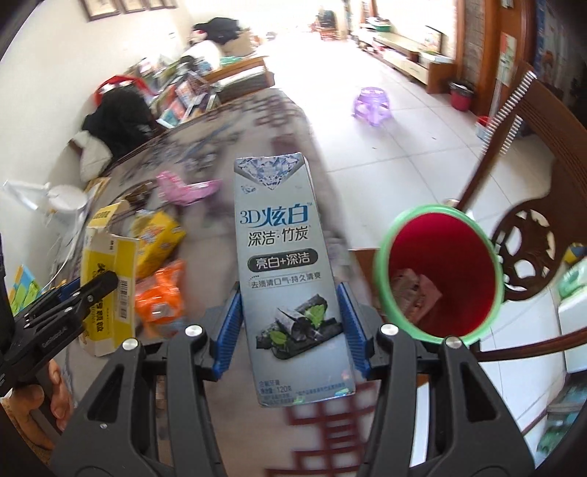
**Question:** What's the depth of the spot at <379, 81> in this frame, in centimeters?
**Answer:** about 192.1 cm

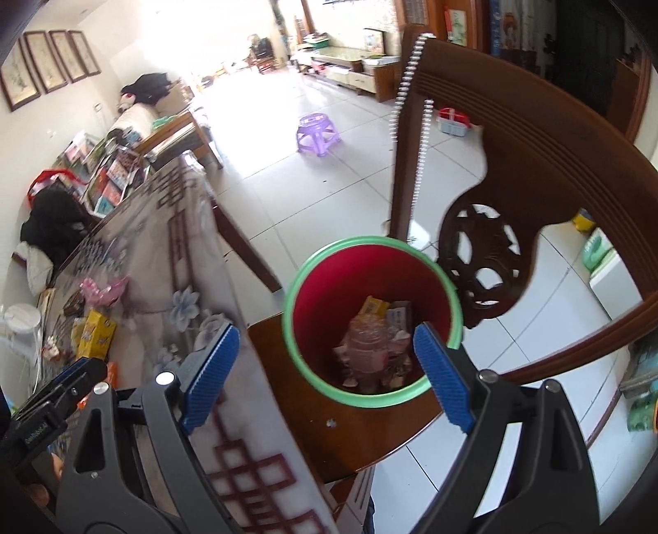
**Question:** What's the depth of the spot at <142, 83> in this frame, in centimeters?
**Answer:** about 193.8 cm

